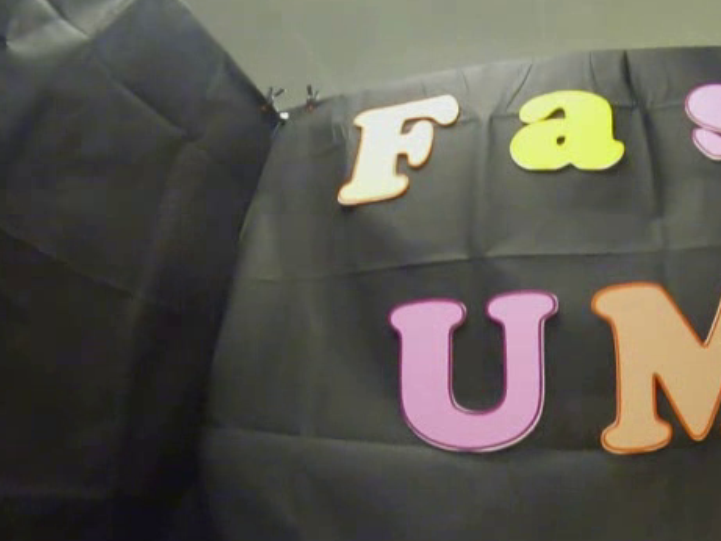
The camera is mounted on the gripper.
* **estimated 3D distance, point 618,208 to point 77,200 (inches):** 35.8
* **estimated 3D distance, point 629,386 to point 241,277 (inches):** 33.3
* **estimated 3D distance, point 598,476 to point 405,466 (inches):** 12.9
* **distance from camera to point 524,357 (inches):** 29.7
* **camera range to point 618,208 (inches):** 30.7
